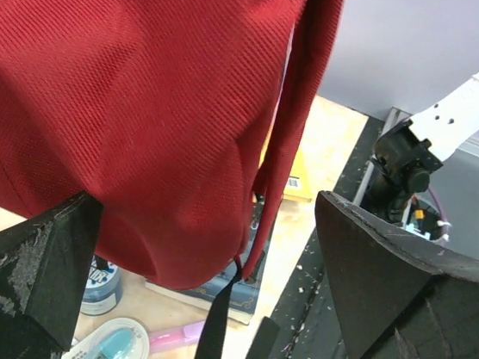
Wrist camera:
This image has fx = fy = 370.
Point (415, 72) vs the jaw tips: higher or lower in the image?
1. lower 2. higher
2. higher
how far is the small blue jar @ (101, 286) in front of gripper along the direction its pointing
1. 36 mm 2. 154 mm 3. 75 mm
3. 75 mm
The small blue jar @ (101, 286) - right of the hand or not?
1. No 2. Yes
1. No
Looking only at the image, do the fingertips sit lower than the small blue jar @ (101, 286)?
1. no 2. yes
1. no
